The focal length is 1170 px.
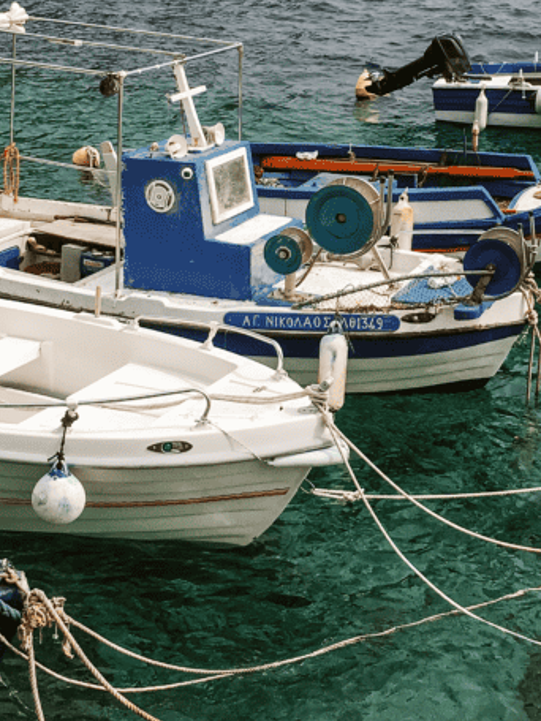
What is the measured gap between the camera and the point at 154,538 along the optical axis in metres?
10.4

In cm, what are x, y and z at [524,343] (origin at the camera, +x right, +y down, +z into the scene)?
(332, -22, 1514)

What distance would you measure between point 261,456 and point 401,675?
2.03 m

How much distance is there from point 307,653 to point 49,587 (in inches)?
91.0

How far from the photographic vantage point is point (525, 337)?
1523cm

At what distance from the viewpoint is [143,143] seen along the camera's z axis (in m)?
22.2

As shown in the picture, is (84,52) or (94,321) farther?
(84,52)

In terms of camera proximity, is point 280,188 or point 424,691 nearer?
point 424,691

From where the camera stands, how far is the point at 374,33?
3264cm

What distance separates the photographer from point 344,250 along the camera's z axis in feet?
43.8

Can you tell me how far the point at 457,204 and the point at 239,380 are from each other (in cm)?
659

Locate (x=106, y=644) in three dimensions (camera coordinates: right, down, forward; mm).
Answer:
(-1155, 2010, 8631)

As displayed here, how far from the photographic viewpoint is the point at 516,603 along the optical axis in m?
9.96

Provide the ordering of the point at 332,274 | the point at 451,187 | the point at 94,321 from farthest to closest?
the point at 451,187, the point at 332,274, the point at 94,321

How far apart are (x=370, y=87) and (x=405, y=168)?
8.47 meters

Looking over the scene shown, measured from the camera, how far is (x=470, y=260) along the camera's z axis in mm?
12992

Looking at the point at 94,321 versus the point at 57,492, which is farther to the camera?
the point at 94,321

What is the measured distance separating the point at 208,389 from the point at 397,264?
4.45m

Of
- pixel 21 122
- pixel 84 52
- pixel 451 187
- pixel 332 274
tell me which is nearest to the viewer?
pixel 332 274

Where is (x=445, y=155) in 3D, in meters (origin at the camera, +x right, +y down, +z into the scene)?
(2.67, -3.13, 17.54)

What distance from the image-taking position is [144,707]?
8884 mm

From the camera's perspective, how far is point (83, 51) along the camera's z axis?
28609 mm

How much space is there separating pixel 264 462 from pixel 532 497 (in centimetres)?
326
